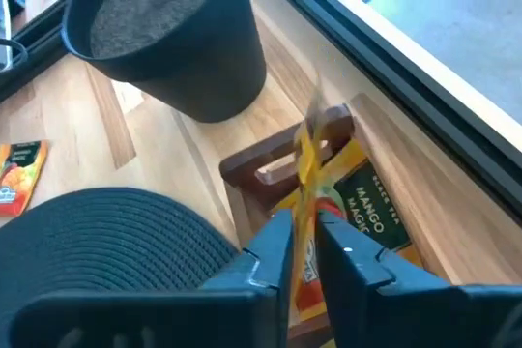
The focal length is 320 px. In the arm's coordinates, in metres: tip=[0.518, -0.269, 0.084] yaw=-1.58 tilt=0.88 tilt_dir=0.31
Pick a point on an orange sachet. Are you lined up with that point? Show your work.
Orange sachet: pixel (6, 197)
Going straight down, the gripper lands at: (347, 268)
Error right in the image: about -0.318 m
Error up in the image: about 0.081 m
Image right, in the arm's axes = (cos(yaw), sin(yaw)) = (cos(-1.58), sin(-1.58)) = (-0.009, -1.000)
Image up, in the arm's axes = (-sin(yaw), cos(yaw)) = (1.000, -0.009)
Move = error right * image right + error up * image up = -0.318 * (-0.009, -1.000) + 0.081 * (1.000, -0.009) = (0.084, 0.317) m
New position = tip + move = (0.518, -0.269) + (0.084, 0.317) = (0.602, 0.048) m
Length of the move = sqrt(0.084^2 + 0.317^2) = 0.328 m
Lined up (within 0.02 m)? 0.328 >= 0.02, so no
